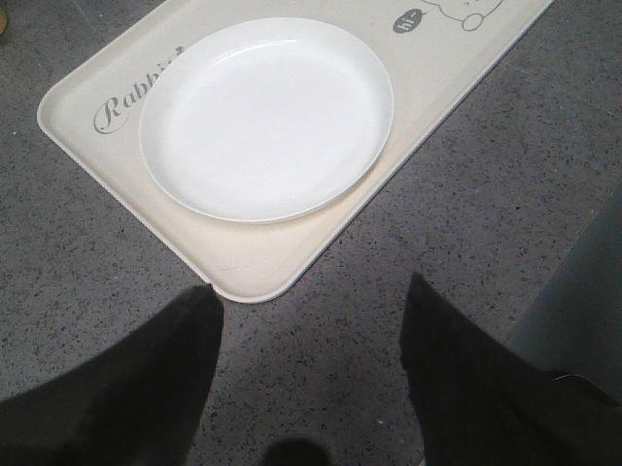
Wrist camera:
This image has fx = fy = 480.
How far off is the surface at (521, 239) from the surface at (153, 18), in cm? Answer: 35.4 cm
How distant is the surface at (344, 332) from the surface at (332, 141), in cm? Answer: 13.7 cm
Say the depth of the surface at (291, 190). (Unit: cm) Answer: 32.8 cm
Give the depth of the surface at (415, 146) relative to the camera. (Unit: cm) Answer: 32.9 cm
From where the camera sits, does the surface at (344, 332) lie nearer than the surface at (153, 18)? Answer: yes
